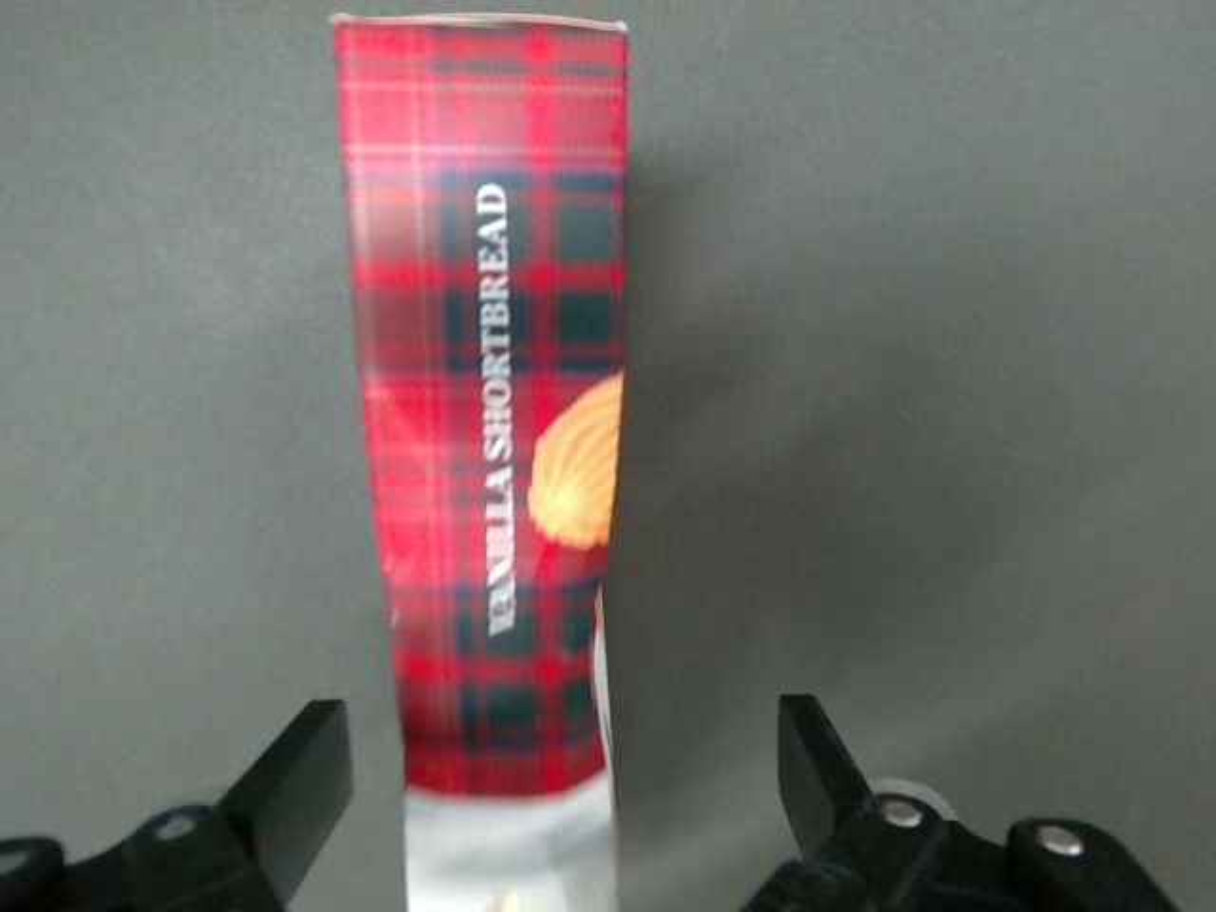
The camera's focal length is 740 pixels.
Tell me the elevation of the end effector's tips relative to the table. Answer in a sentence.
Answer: The fingertips are 0.066 meters off the table.
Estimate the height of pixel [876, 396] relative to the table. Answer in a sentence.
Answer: Relative to the table, the height of pixel [876, 396] is 0.000 meters.
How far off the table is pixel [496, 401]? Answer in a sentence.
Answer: Measured up from the table, pixel [496, 401] is at 0.102 meters.
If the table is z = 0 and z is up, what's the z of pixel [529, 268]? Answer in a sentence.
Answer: Measured up from the table, pixel [529, 268] is at 0.101 meters.
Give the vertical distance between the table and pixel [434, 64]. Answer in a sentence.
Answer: Measured up from the table, pixel [434, 64] is at 0.102 meters.
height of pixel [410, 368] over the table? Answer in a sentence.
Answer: Measured up from the table, pixel [410, 368] is at 0.102 meters.
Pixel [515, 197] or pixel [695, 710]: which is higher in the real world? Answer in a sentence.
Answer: The one that's higher is pixel [515, 197].
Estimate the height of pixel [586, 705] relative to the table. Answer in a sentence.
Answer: Pixel [586, 705] is 0.100 meters above the table.
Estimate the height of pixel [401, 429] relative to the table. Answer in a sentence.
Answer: Pixel [401, 429] is 0.103 meters above the table.
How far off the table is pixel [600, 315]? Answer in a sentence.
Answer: Measured up from the table, pixel [600, 315] is at 0.099 meters.
